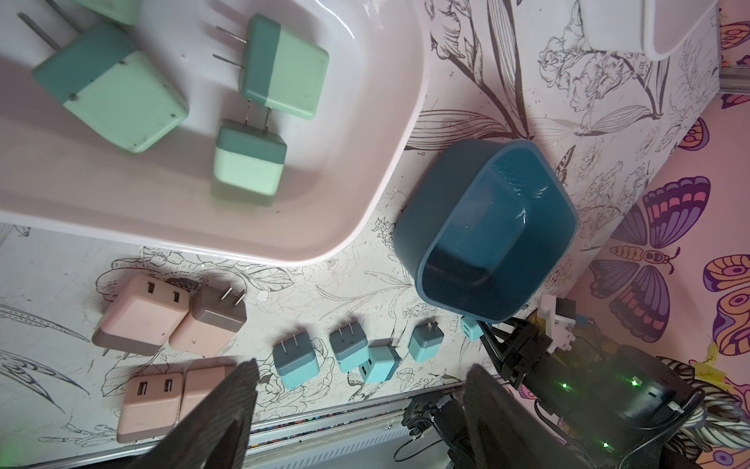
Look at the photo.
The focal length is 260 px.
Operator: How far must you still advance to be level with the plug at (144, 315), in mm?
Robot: approximately 77 mm
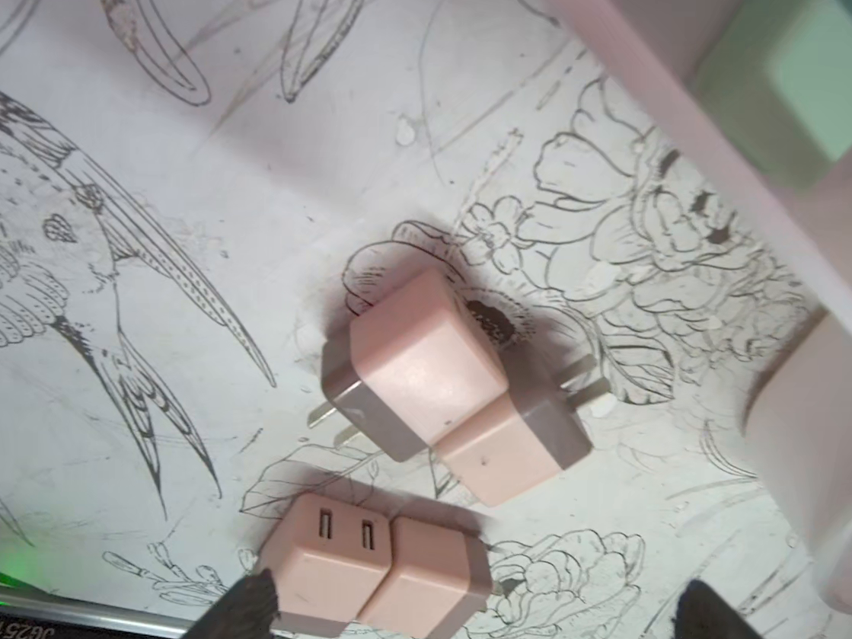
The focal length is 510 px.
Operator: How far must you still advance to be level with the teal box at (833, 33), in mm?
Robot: approximately 72 mm
